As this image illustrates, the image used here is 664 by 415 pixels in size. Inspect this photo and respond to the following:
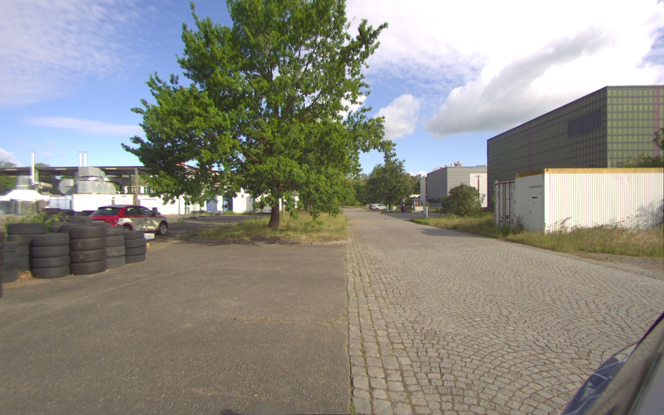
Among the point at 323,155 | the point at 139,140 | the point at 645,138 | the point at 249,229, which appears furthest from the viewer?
the point at 645,138

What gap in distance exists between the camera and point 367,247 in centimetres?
1255

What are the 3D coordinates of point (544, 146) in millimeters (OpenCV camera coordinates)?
(22908, -5754, 36244)

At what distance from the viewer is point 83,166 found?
48.5 meters

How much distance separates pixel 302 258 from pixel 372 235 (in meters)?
7.87

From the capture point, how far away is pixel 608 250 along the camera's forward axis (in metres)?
10.2

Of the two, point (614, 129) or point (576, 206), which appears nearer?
point (576, 206)

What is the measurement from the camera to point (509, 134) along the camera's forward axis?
4394 cm

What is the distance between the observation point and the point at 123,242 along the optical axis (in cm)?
853

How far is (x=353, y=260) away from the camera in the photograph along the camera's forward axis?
9.42 metres

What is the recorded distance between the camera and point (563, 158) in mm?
33054

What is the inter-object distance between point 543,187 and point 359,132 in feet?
25.7

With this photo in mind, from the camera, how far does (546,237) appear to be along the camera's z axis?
11929 mm

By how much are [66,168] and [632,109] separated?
68296mm

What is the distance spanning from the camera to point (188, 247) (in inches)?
475

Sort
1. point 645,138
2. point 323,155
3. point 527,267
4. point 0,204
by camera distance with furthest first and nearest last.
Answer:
1. point 0,204
2. point 645,138
3. point 323,155
4. point 527,267

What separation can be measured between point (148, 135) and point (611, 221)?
18899 millimetres

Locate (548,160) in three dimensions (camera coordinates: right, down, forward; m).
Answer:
(22.80, -4.28, 35.44)

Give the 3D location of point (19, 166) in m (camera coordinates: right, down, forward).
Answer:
(-46.53, -5.34, 51.91)

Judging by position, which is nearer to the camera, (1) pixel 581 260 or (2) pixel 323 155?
(1) pixel 581 260

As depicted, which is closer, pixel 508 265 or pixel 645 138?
pixel 508 265

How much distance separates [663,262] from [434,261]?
5285 millimetres

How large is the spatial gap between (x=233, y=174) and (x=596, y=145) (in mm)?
30060
